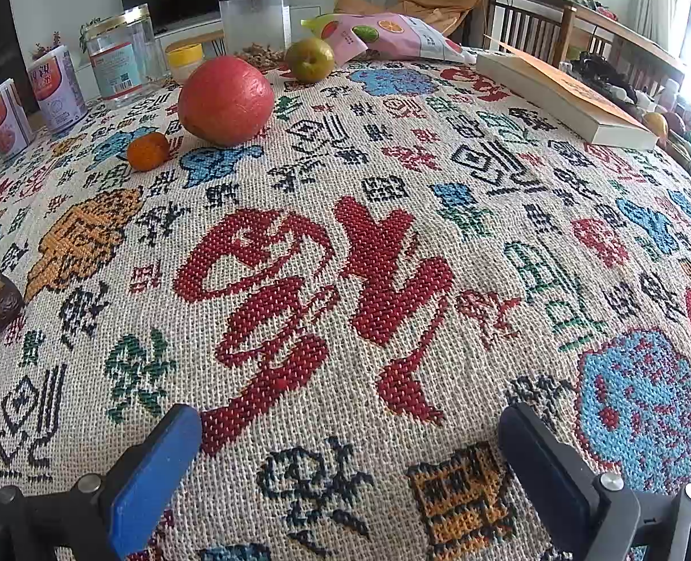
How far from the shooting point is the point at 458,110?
26.2 centimetres

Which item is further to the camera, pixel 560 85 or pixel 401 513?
pixel 560 85

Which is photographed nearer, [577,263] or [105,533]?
[105,533]

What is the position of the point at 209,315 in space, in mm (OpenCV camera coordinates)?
(-55, 13, 134)

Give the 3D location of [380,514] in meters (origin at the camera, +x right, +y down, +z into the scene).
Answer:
(0.010, 0.069, 0.087)

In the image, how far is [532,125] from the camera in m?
0.259

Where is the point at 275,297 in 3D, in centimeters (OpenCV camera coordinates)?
(-2.8, 0.7, 14.0)

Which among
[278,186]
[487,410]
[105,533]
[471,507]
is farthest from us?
[278,186]

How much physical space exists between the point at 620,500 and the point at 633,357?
9.7 centimetres

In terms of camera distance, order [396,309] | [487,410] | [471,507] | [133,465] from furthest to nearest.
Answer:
[396,309] → [487,410] → [471,507] → [133,465]

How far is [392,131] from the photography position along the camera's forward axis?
9.21 inches

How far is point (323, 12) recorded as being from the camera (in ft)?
6.766

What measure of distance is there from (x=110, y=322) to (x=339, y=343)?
0.343 ft

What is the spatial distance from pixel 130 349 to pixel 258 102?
166mm

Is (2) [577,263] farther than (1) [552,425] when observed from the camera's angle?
Yes

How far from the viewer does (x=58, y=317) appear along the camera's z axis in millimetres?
135

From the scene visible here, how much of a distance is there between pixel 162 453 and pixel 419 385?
0.084m

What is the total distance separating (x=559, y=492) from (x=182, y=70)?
0.498 meters

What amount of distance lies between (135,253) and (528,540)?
0.694ft

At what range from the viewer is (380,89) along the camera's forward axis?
0.293m

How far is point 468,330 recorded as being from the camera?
0.126 meters

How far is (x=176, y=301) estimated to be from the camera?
0.456 feet

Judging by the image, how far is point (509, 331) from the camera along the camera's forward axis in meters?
0.127
